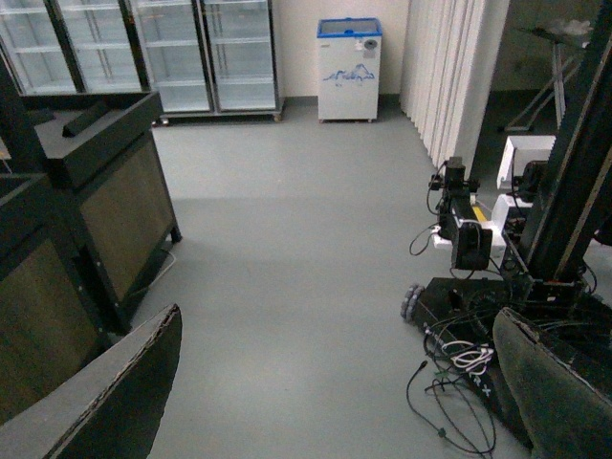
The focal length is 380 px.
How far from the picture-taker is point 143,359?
7.9 centimetres

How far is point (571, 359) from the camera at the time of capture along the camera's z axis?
0.078 m

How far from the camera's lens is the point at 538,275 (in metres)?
0.911

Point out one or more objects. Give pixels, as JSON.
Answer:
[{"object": "grey floor", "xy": [288, 269]}]

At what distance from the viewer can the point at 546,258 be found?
889 millimetres

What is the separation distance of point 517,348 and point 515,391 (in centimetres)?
1.1

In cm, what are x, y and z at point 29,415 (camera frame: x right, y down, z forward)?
(-4.7, 3.1, 6.3)

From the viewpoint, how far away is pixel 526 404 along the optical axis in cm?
8.8

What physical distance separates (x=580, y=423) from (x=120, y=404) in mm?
89

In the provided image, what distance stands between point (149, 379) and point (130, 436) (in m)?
0.011

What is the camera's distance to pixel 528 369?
0.285 feet

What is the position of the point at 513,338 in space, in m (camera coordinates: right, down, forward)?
(0.051, 0.025, 0.093)

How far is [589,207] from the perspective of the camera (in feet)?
2.657

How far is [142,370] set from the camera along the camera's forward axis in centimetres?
7.9
